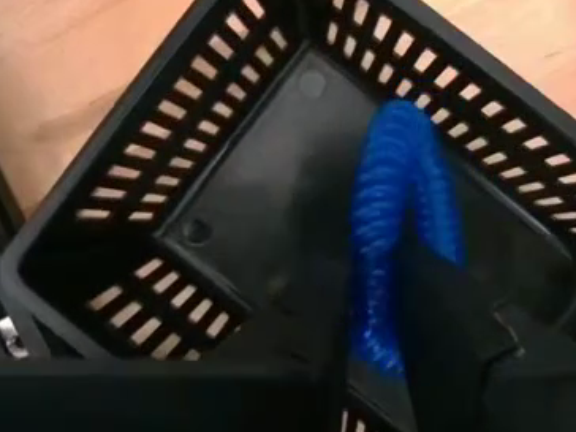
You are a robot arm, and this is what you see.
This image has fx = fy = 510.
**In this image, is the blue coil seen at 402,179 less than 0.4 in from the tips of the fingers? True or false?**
false

